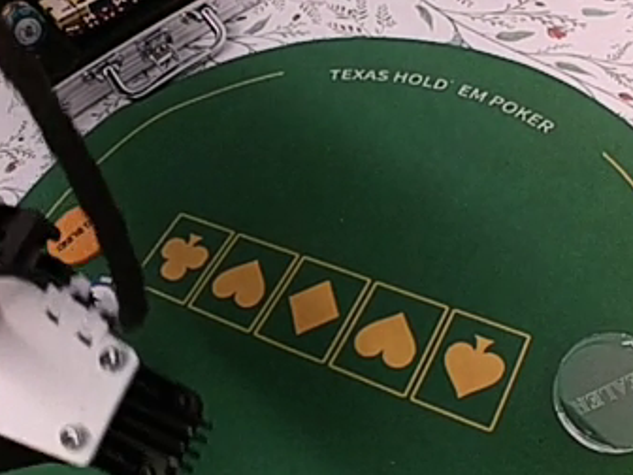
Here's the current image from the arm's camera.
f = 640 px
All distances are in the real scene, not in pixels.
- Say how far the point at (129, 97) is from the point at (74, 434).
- Approximately 14.7 inches
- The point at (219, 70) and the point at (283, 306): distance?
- Approximately 9.0 inches
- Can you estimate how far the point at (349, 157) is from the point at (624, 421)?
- Approximately 9.0 inches
